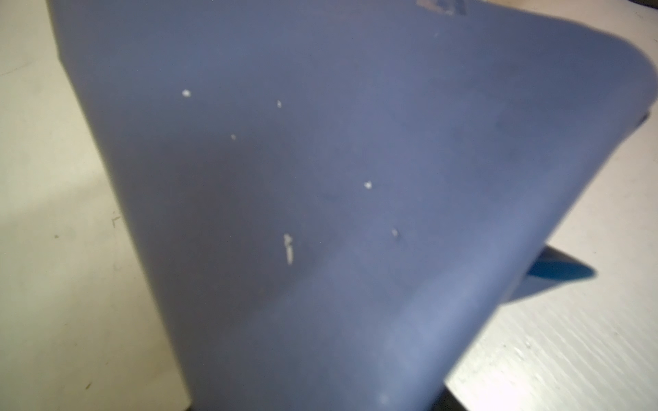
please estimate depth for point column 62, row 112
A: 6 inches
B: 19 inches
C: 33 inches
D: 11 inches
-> A
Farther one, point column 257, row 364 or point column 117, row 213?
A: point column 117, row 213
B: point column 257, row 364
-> A
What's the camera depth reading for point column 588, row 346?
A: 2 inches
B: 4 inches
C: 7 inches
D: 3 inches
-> B
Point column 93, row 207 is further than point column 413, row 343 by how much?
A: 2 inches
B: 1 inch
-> A
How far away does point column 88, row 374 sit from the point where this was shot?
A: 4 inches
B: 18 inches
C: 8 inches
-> A
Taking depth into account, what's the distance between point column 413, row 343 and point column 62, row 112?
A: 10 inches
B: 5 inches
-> A
